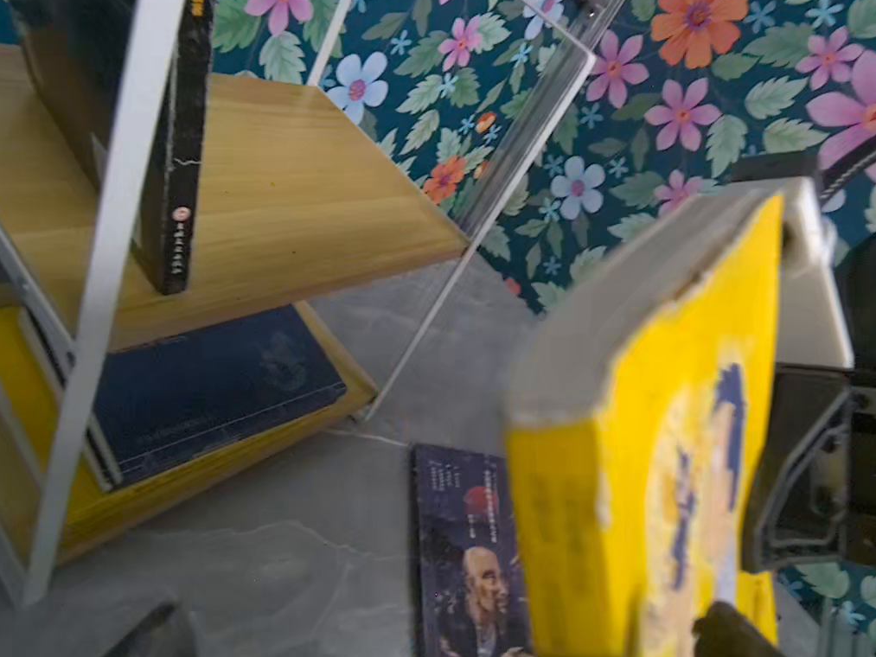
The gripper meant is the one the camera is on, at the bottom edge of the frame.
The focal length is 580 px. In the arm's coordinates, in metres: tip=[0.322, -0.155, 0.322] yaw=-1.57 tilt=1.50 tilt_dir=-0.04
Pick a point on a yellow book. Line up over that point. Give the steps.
Yellow book: at (647, 550)
Where the gripper would land: (443, 641)
Error right in the image ≈ 0.018 m
Error up in the image ≈ 0.001 m
Image right, in the arm's axes = (cos(yaw), sin(yaw)) = (cos(-1.57), sin(-1.57)) = (0.001, -1.000)
Image up, in the arm's axes = (-sin(yaw), cos(yaw)) = (1.000, 0.001)
Move = error right × image right + error up × image up = 0.018 × (0.001, -1.000) + 0.001 × (1.000, 0.001) = (0.001, -0.018) m
Target = tip + move = (0.322, -0.155) + (0.001, -0.018) = (0.323, -0.173) m
Distance to move = √(0.001² + (-0.018)²) = 0.018 m
Lined up before moving (within 0.02 m)? 0.018 < 0.02, so yes
